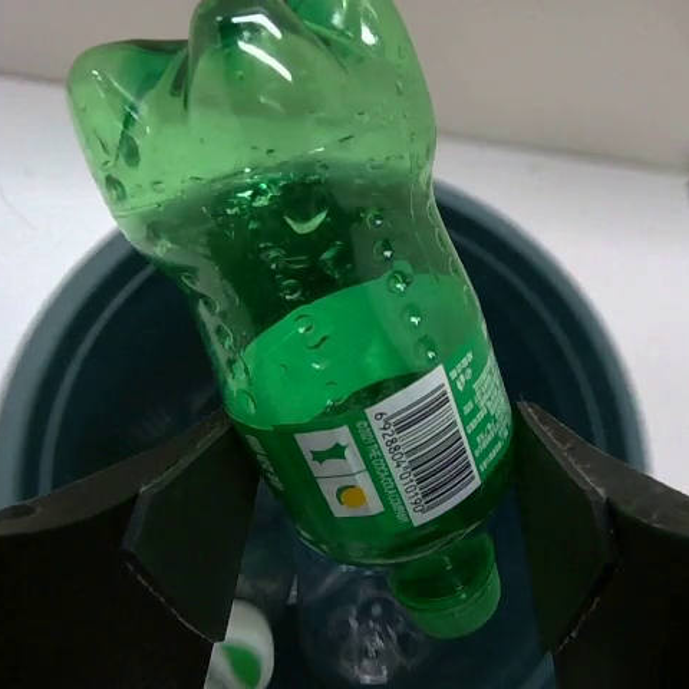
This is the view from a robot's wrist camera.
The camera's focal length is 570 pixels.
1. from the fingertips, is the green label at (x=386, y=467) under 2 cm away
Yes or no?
No
